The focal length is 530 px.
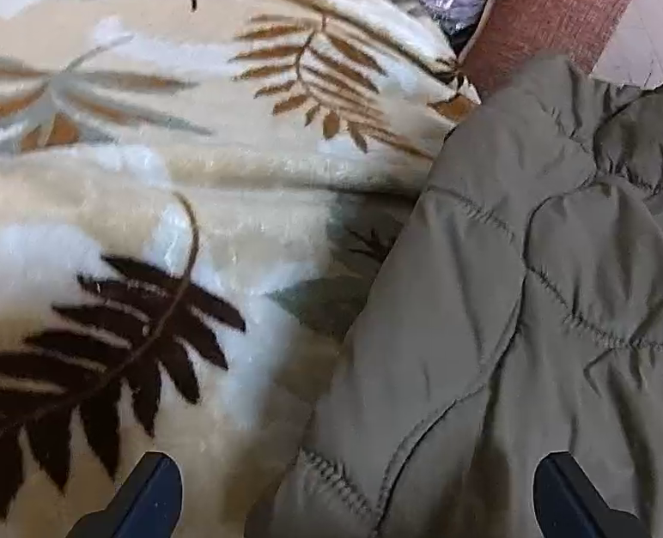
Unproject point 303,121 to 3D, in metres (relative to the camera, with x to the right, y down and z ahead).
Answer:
(-0.017, -0.088, 0.306)

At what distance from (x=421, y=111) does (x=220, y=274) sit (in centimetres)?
22.9

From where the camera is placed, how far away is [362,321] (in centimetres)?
15.0

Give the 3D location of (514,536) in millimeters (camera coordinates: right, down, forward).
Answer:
(47, 69, 118)

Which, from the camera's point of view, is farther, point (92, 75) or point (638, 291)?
point (92, 75)

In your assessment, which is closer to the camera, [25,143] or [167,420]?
[167,420]

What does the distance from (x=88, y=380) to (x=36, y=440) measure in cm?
2.7

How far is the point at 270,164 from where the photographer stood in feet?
0.809

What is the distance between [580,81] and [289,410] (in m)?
0.217

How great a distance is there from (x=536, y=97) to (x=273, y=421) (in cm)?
19.0

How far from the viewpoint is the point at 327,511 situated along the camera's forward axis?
0.125 meters

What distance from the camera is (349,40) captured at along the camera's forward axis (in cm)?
36.6

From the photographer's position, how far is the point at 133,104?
26.5 cm

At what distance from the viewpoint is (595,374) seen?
0.466 feet

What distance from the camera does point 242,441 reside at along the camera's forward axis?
6.77 inches

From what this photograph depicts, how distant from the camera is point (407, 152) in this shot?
32.8cm

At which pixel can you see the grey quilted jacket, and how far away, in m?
(621, 345), 0.147 m

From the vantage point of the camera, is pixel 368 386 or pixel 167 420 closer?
pixel 368 386
